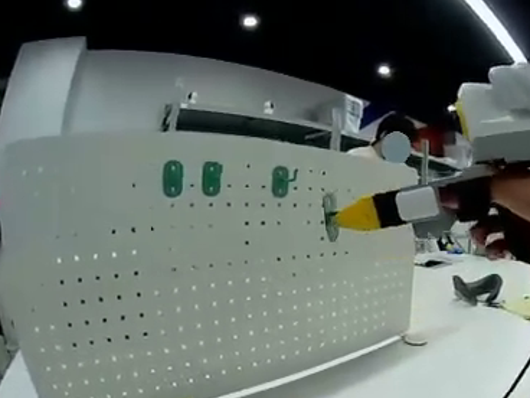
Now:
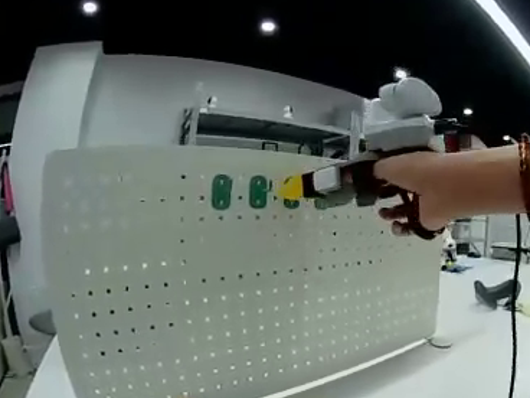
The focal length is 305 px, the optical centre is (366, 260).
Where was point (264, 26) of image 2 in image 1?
[246, 21]
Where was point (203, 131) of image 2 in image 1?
[182, 127]
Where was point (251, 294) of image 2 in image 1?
[223, 285]
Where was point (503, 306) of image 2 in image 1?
[483, 302]
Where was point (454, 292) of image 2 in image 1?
[429, 287]
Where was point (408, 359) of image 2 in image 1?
[382, 356]
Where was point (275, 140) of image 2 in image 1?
[255, 135]
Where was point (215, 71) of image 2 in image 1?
[198, 66]
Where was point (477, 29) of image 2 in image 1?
[462, 27]
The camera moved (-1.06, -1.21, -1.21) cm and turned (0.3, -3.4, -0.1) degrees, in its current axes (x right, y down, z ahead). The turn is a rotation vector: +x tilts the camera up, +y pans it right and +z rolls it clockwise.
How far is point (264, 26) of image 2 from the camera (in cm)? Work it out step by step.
Same point in image 1: (246, 21)
Lens distortion: too large to triangulate
Depth ≈ 190.9 cm
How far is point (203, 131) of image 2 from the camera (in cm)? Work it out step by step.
Same point in image 1: (182, 127)
Lens distortion: too large to triangulate
Depth ≈ 220.8 cm
